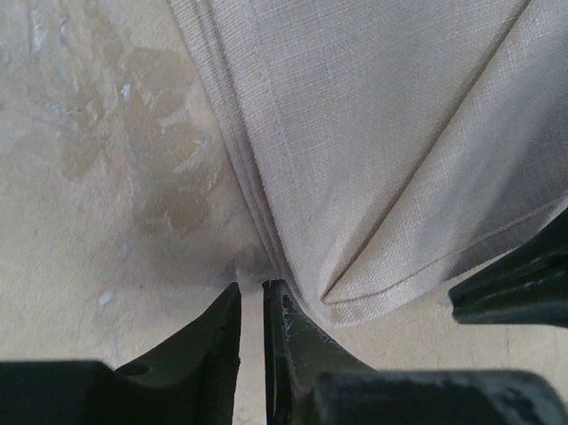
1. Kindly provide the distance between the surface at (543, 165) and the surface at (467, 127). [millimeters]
39
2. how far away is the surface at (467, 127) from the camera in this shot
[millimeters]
136
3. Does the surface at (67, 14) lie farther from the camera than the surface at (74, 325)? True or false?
False
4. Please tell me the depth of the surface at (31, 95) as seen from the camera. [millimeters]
108
